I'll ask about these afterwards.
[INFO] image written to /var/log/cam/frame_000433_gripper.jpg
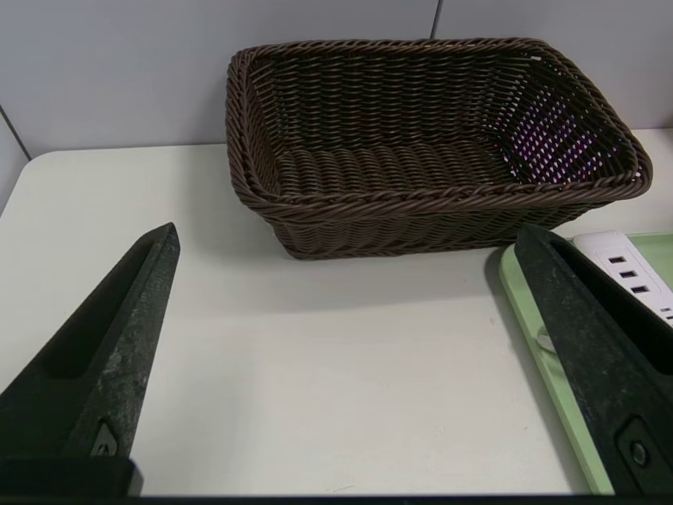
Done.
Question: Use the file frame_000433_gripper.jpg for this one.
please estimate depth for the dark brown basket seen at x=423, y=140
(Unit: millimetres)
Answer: 472 millimetres

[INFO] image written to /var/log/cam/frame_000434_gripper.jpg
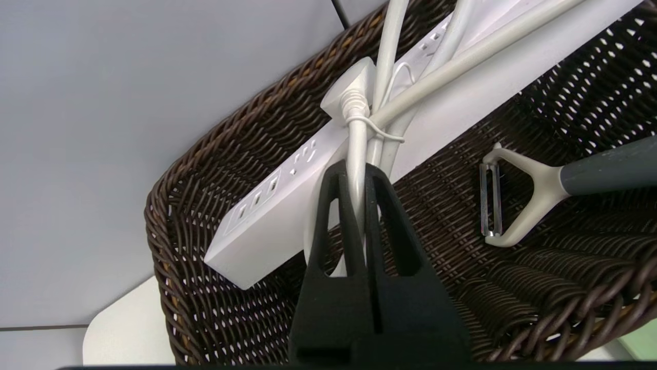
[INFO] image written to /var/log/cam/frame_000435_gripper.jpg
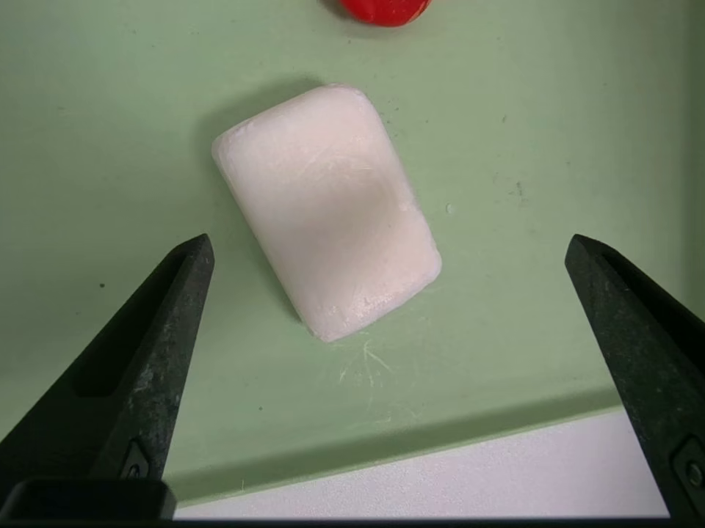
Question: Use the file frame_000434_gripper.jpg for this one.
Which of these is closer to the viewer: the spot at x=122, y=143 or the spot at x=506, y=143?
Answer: the spot at x=122, y=143

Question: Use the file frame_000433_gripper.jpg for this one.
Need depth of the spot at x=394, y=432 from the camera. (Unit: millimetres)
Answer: 297 millimetres

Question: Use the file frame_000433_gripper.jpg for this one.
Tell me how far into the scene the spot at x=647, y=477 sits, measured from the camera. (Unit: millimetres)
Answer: 77 millimetres

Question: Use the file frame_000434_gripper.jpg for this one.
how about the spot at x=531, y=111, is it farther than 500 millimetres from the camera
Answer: no

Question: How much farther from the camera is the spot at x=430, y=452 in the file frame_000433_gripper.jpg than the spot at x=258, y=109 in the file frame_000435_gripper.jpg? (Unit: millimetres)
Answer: 100 millimetres

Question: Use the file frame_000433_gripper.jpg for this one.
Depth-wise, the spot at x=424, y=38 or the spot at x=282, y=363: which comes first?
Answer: the spot at x=282, y=363

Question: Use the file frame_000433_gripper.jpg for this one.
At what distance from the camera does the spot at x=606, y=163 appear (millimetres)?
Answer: 354 millimetres

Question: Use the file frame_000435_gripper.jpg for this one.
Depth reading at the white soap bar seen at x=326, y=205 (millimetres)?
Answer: 175 millimetres

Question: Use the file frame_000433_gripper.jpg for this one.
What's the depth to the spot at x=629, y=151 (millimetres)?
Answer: 337 millimetres

